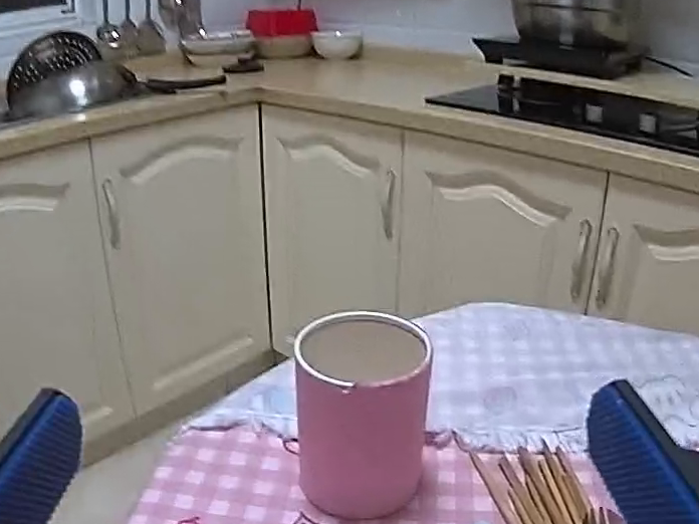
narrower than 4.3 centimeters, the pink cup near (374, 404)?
no
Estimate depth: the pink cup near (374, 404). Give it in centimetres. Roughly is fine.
approx. 32 centimeters
